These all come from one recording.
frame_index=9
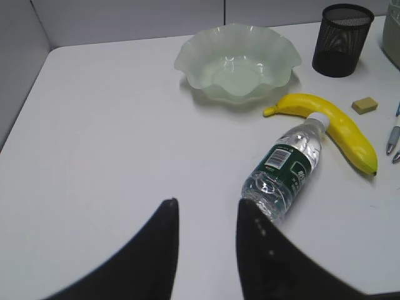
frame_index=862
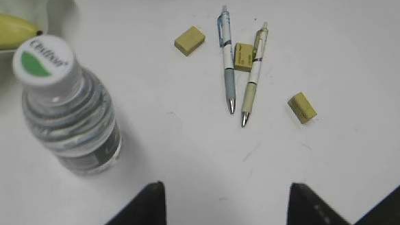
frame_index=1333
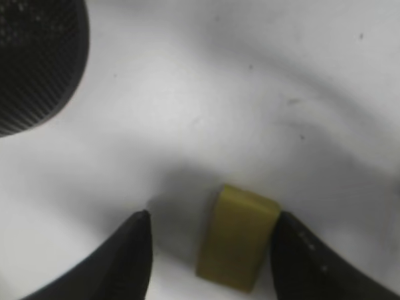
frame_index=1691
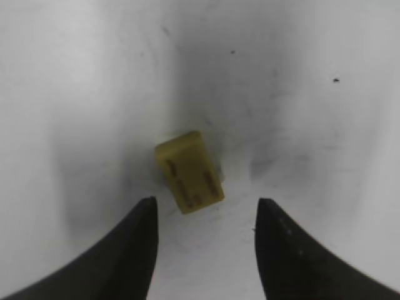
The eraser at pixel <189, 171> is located 1.1 inches from the end effector's fingertips.
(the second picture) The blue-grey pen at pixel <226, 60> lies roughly 11.7 inches from the fingertips.
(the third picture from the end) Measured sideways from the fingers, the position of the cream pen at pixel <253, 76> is 1.4 inches to the right.
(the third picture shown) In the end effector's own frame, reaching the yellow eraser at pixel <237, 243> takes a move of 0.4 inches to the right, 0.1 inches up and 0.1 inches back.
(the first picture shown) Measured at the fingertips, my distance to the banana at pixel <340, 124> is 14.9 inches.
